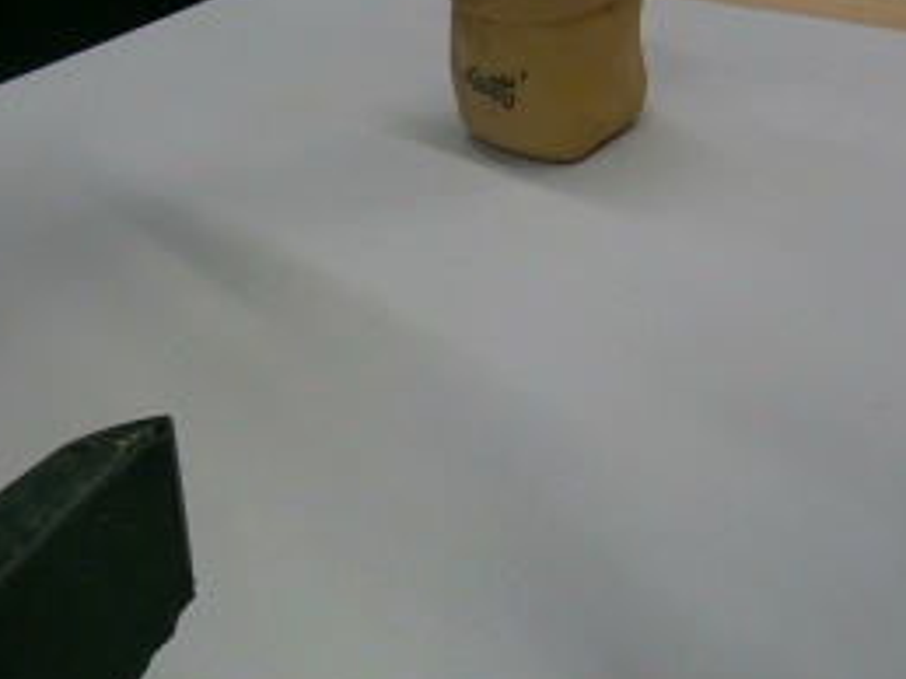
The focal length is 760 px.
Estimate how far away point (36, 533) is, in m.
0.07
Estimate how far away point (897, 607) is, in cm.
16.0
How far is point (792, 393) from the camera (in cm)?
20.7
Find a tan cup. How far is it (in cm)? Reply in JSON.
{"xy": [547, 64], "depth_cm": 28.9}
